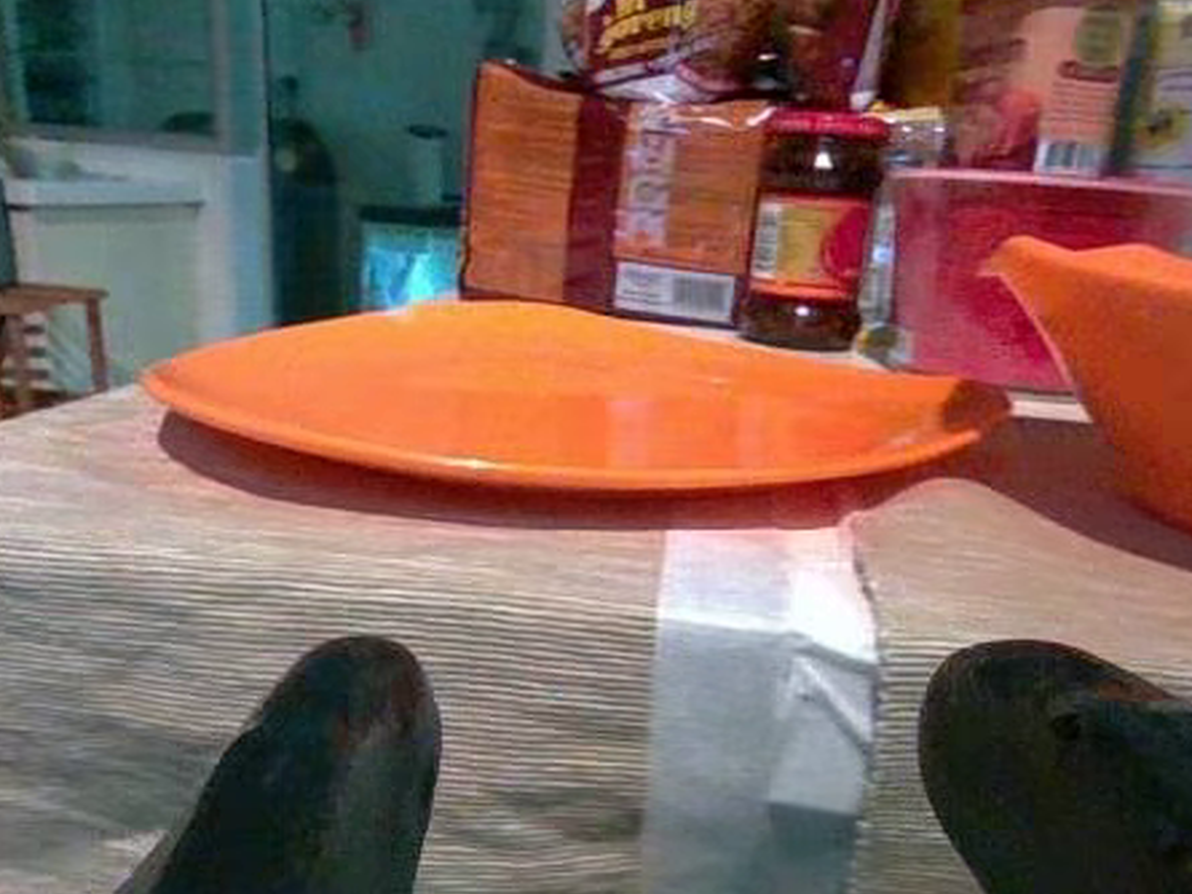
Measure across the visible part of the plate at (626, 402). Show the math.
Real size ≈ 21.4 cm
Edges: (154, 366), (985, 430)
Size in the image = √((985 - 154)² + (430 - 366)²) = 833 px
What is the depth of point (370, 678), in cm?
9.0
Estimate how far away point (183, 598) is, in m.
0.203
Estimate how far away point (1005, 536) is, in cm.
24.4
